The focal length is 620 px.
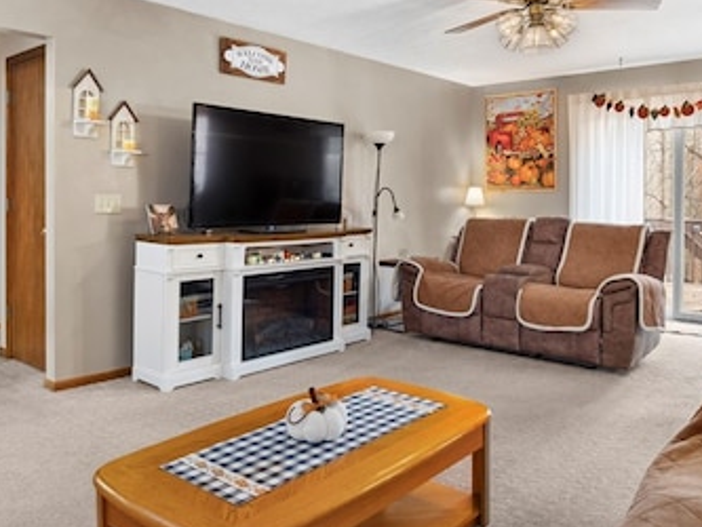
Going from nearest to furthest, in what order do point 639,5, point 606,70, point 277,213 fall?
point 639,5
point 277,213
point 606,70

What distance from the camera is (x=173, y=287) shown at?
370 centimetres

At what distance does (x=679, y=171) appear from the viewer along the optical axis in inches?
213

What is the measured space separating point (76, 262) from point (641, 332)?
11.5 ft

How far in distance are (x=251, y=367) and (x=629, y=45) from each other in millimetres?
3726

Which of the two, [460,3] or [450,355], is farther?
[450,355]

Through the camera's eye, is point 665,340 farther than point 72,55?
Yes

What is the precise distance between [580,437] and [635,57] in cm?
363

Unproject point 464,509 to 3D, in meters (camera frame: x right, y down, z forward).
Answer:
(0.39, 0.82, 2.17)

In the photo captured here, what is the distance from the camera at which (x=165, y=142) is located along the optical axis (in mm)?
4092

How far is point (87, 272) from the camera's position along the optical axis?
3823 millimetres

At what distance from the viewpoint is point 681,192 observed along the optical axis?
5.44m

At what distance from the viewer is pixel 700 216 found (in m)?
5.45

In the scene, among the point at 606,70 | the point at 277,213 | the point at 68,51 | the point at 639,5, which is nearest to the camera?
the point at 639,5

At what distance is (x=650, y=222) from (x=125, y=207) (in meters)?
4.54

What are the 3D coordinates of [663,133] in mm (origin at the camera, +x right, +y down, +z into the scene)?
(2910, -1209, 5525)

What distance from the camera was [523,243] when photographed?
5.06 metres

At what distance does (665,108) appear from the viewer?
5.25m

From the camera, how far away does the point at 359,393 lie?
2353 mm

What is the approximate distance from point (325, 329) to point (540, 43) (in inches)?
96.2

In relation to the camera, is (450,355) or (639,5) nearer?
(639,5)

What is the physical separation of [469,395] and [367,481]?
2.07 meters

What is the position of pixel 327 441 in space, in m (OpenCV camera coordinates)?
(-0.06, 0.51, 1.89)
